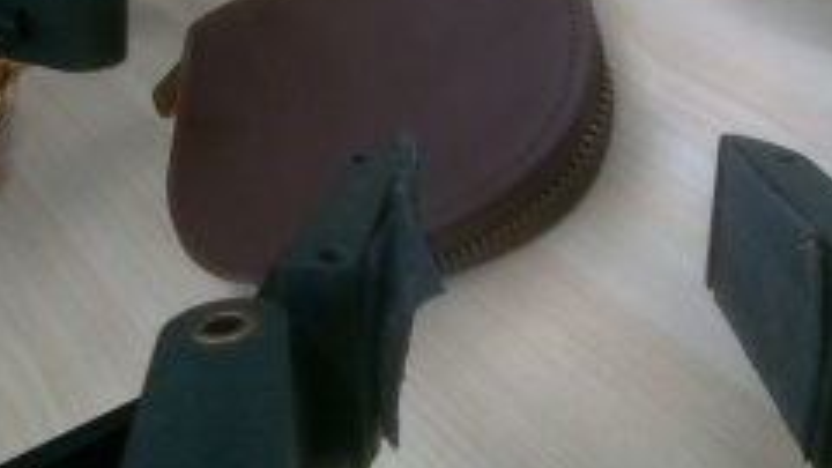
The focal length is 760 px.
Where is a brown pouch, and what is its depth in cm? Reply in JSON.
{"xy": [424, 39], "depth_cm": 16.4}
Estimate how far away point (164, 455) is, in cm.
5.1
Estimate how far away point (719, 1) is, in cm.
17.0
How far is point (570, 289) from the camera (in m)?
0.157
